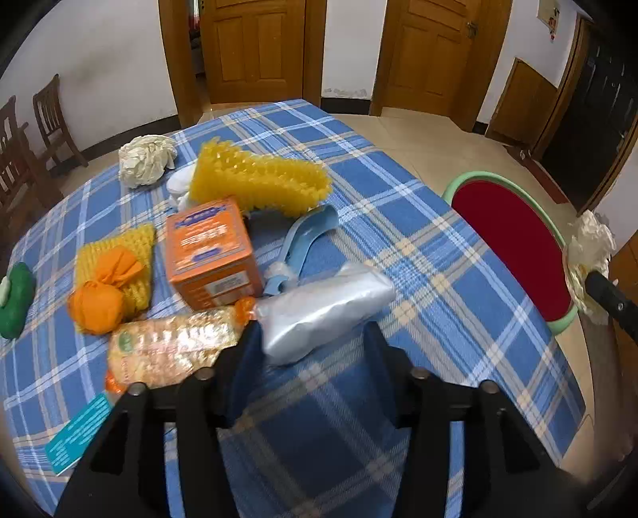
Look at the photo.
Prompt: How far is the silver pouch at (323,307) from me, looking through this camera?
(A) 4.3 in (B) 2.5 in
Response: (A)

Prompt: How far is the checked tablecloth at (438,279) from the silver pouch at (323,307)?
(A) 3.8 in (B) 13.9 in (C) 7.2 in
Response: (A)

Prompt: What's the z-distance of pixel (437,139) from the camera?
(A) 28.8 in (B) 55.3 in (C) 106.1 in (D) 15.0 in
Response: (B)

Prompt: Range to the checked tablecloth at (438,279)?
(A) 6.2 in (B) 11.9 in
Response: (A)

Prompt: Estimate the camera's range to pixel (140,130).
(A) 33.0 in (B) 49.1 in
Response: (B)

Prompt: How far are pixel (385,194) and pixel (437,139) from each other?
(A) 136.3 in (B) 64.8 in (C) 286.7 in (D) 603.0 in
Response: (B)

